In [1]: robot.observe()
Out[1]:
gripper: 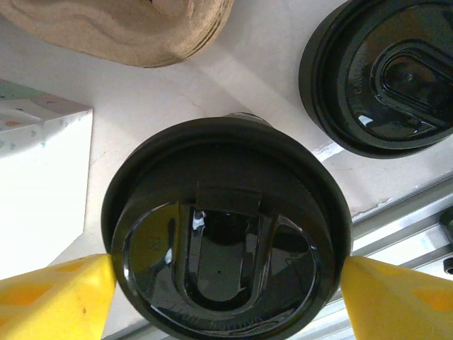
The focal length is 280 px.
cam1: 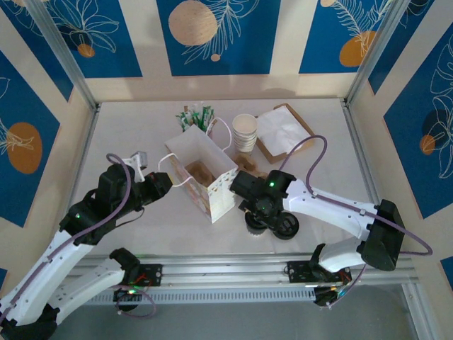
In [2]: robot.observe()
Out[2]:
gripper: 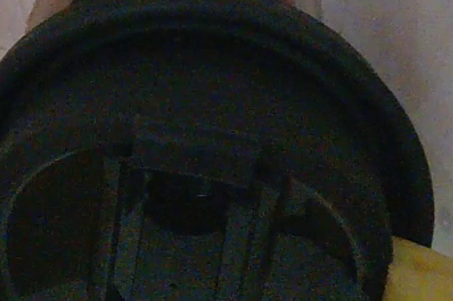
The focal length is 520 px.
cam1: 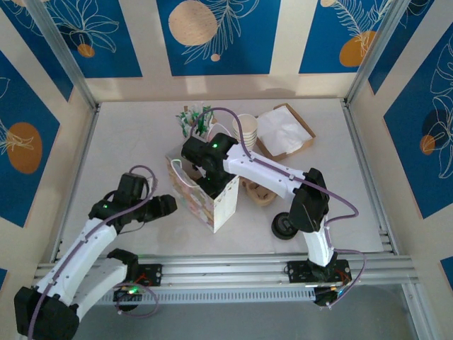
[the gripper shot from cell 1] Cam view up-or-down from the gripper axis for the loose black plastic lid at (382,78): Up
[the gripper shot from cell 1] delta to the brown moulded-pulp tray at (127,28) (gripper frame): 4.1 cm left, then 7.3 cm up, then 5.6 cm forward
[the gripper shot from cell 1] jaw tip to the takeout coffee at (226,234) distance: 2.2 cm
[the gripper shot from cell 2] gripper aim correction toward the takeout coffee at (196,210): 0.1 cm right, then 1.7 cm up
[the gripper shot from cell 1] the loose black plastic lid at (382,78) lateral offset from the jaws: 7.4 cm right
